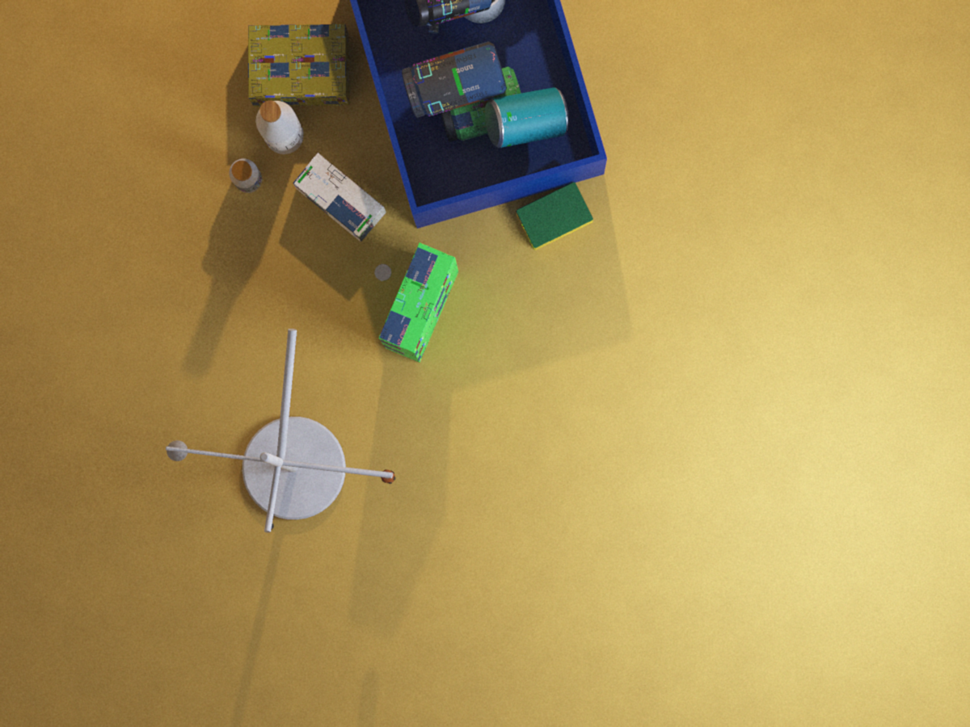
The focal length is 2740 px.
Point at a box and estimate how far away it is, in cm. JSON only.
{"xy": [419, 302], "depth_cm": 400.2}
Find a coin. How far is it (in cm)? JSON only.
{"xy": [382, 272], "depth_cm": 421.0}
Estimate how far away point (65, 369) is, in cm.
420.9
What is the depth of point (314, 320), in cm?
420.8
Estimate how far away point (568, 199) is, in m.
4.183
